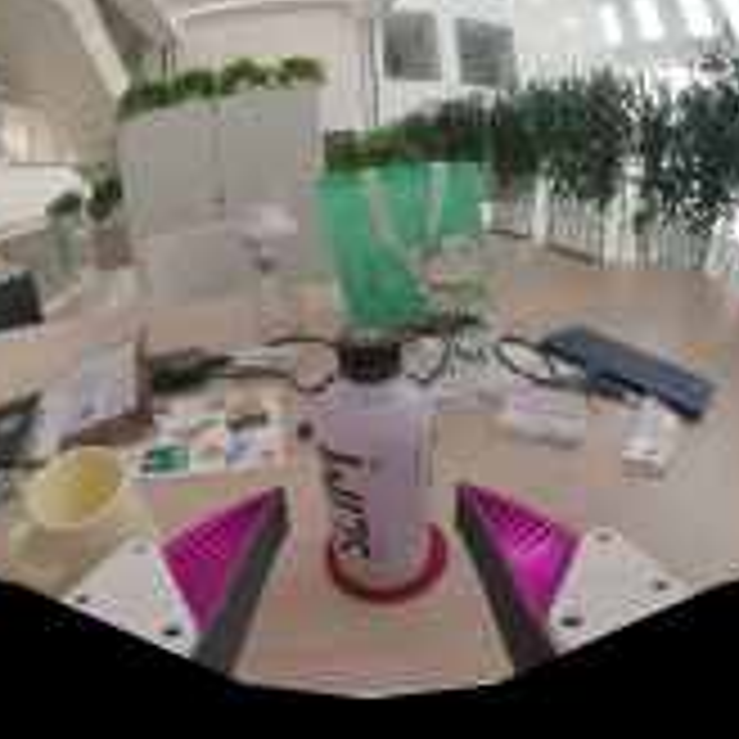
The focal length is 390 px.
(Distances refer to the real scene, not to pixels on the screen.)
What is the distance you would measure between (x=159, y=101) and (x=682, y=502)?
3423 millimetres

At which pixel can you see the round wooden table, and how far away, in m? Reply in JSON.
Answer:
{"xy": [633, 515], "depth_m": 0.256}

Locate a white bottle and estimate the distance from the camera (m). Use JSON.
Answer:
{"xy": [376, 484], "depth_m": 0.187}

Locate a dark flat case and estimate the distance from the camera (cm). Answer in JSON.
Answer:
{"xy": [624, 367], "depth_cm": 45.0}

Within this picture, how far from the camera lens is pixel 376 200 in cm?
54.5

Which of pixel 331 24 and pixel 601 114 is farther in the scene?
pixel 331 24

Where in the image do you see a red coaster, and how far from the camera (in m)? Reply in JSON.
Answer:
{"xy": [380, 597], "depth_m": 0.230}

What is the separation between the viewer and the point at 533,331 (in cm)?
61.8

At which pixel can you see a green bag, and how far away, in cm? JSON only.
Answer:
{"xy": [407, 236], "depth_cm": 56.6}

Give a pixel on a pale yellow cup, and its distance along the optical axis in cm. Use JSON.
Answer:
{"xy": [74, 506], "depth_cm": 23.2}

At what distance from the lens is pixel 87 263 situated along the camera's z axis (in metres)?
2.726

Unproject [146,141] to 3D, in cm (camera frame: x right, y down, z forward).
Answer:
(-167.7, -165.3, 220.4)

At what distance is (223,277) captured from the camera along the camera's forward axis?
1.005m

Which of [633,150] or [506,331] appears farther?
[633,150]

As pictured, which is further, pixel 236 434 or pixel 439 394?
pixel 439 394

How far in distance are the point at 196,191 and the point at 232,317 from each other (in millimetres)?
2319

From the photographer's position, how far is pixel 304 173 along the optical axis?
2.600 meters

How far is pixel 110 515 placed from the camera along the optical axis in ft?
0.637

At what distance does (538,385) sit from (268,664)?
406 millimetres

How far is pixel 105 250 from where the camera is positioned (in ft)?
8.523

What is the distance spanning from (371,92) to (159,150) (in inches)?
158.01

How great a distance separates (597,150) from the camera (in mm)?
2159

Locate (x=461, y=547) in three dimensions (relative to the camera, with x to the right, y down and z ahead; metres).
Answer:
(0.067, 0.132, 0.264)
